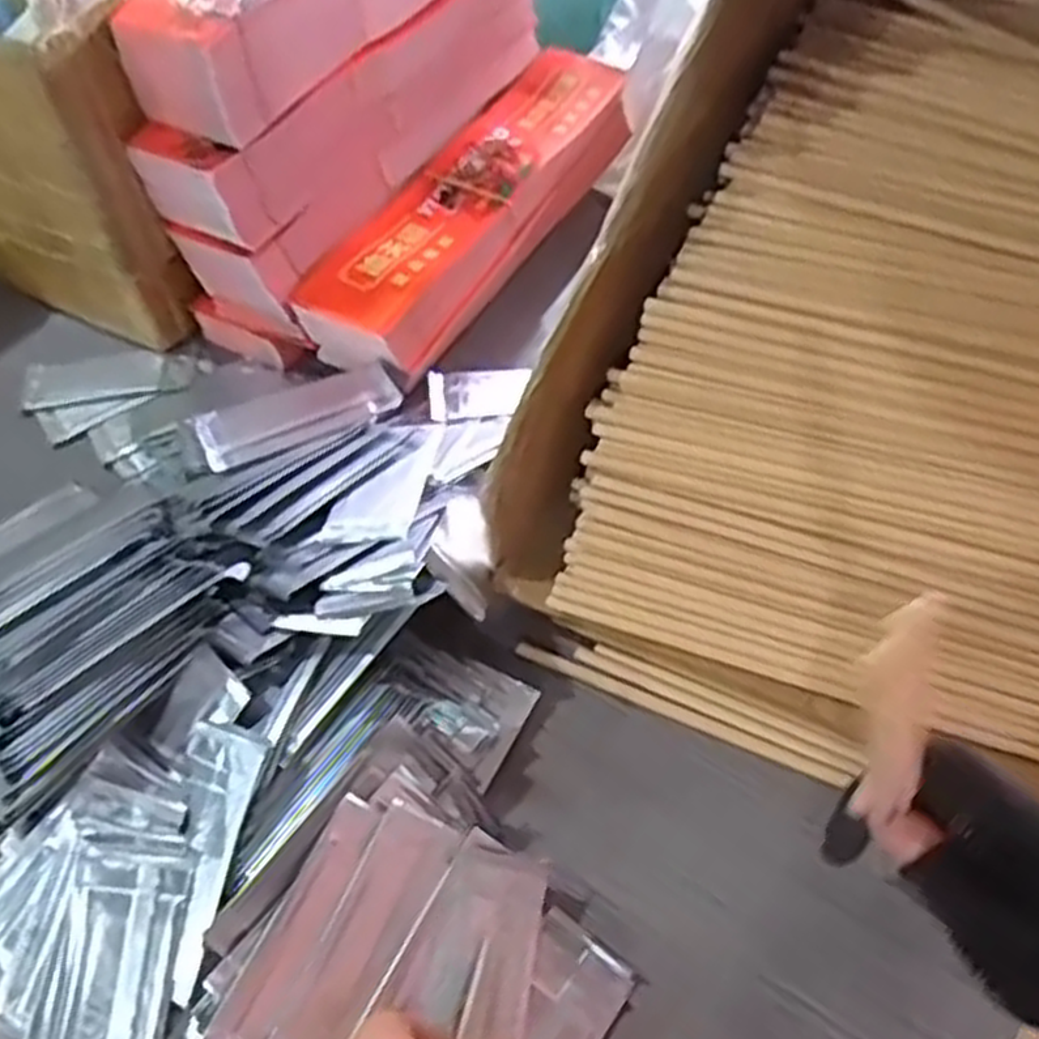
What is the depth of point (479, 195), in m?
0.683
